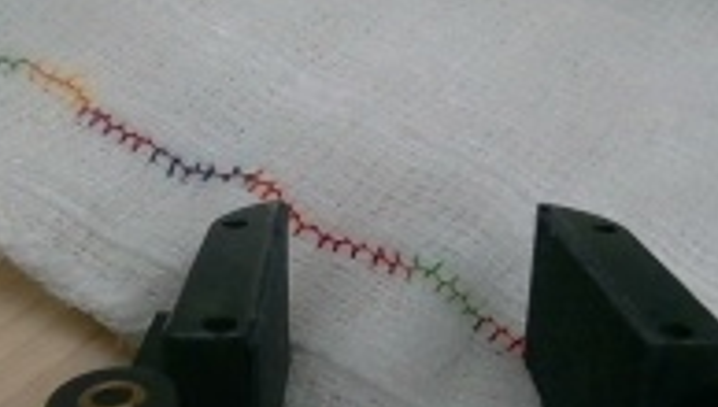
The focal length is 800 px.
The cloth @ (x=508, y=42) sits 14.4 cm from the camera.
The distance of pixel (x=334, y=24) from the cloth @ (x=508, y=42) is about 3.1 cm.
Pixel (x=220, y=368) lies at roughly 6.9 cm from the camera.
